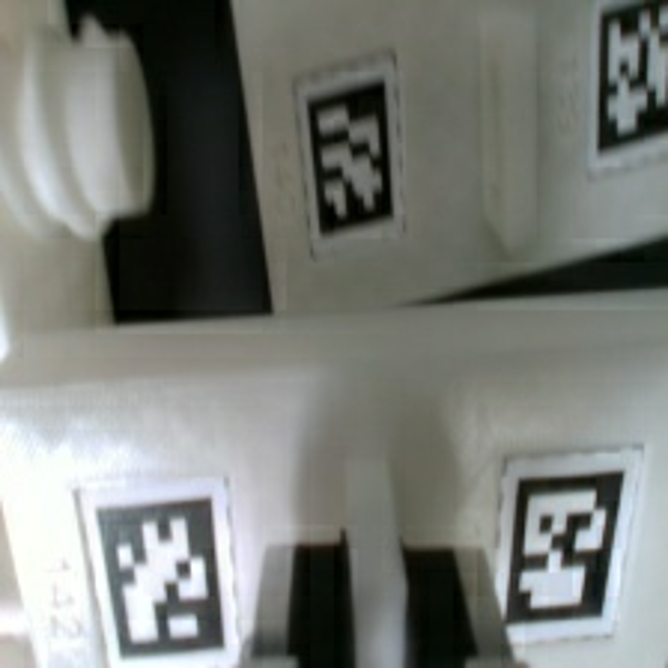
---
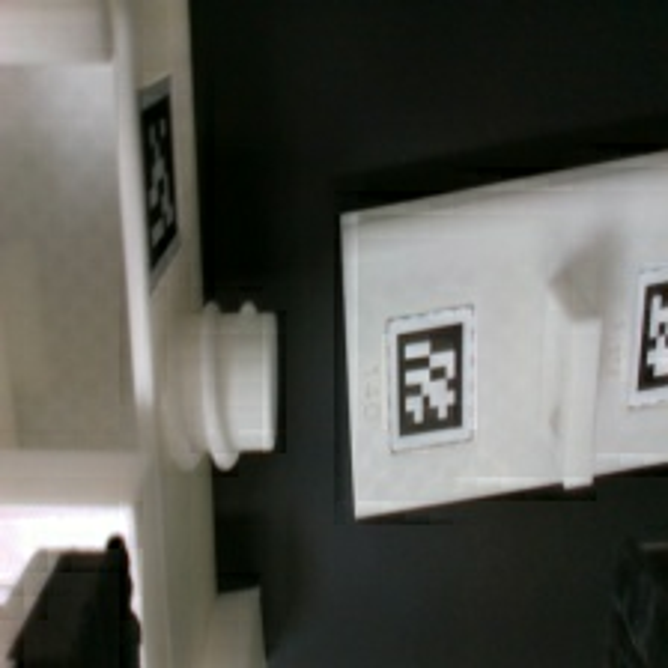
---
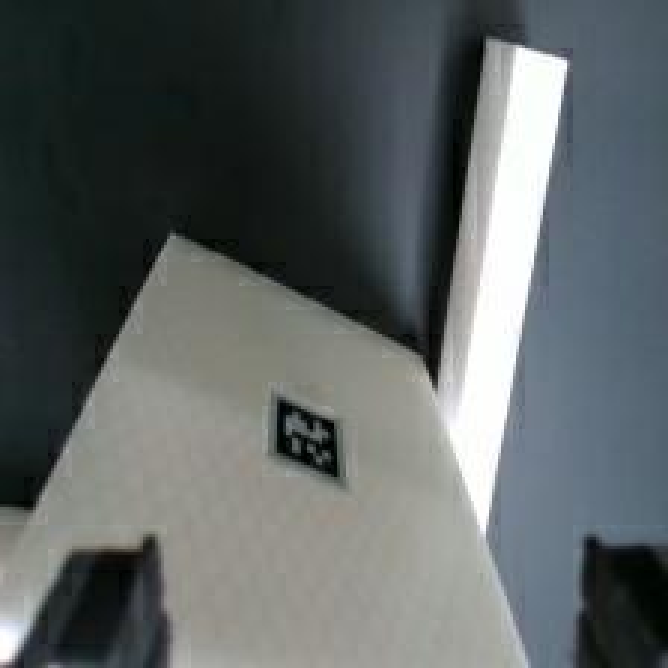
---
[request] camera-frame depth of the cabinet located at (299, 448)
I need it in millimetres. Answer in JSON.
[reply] {"estimate_mm": 139}
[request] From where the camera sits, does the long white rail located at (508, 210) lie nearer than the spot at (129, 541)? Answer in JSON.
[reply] {"estimate": false}
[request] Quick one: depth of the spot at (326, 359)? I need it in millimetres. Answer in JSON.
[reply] {"estimate_mm": 183}
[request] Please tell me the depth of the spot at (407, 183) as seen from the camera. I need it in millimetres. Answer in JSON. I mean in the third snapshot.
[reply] {"estimate_mm": 209}
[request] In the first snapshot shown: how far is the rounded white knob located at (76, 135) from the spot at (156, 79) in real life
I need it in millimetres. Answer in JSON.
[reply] {"estimate_mm": 37}
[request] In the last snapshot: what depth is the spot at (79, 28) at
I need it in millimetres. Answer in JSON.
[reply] {"estimate_mm": 185}
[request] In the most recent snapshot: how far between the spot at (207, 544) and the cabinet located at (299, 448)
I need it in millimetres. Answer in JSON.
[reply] {"estimate_mm": 40}
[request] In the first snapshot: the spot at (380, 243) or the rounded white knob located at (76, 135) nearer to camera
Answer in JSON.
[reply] {"estimate": "rounded white knob located at (76, 135)"}
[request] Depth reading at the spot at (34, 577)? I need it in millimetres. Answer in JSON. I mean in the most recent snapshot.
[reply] {"estimate_mm": 83}
